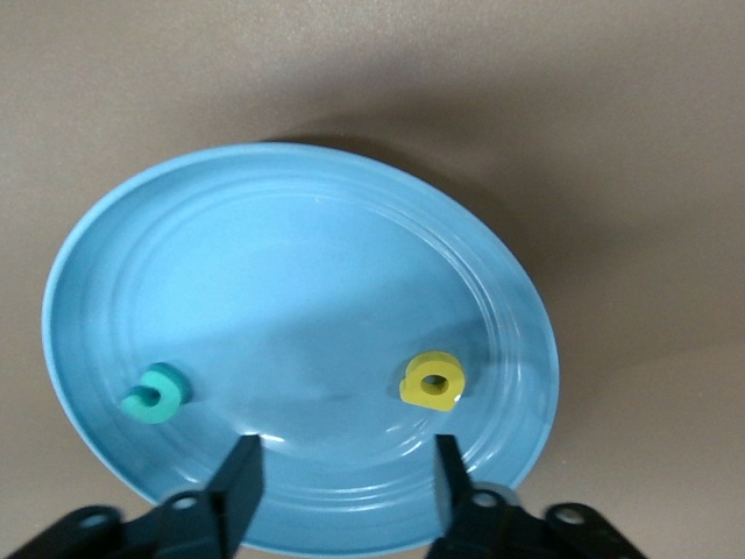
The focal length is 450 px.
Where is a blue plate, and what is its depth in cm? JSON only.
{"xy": [285, 273], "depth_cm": 17.5}
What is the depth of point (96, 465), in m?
0.236
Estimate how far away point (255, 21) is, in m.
0.142
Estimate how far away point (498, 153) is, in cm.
15.6
